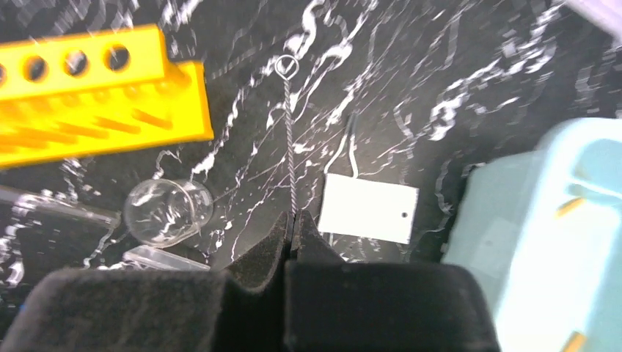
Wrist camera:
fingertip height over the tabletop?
18.5cm

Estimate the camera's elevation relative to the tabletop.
33.4cm

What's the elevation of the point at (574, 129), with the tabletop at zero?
14.5cm

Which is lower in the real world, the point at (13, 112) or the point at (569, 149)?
the point at (13, 112)

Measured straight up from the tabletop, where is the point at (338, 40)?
0.0cm

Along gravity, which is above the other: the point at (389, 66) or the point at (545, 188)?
the point at (545, 188)

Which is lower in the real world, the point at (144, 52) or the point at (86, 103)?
the point at (86, 103)

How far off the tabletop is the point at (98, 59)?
9.2cm

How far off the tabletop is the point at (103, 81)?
9.2cm

